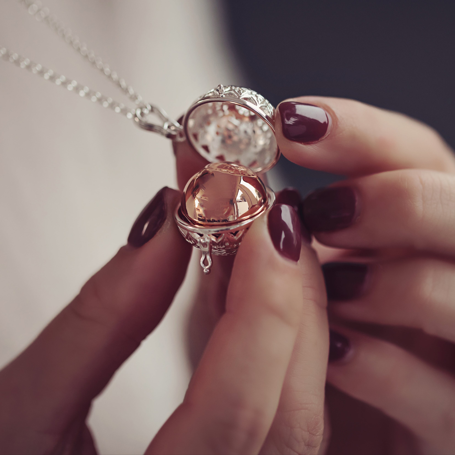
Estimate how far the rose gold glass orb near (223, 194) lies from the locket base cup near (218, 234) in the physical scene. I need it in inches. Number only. 0.3
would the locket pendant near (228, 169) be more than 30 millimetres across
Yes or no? no
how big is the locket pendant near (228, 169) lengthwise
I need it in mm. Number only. 38
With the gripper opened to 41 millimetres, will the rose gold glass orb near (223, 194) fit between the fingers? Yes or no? yes
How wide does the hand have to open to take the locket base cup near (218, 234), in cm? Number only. 1.8
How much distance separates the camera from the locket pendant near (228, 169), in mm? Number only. 110
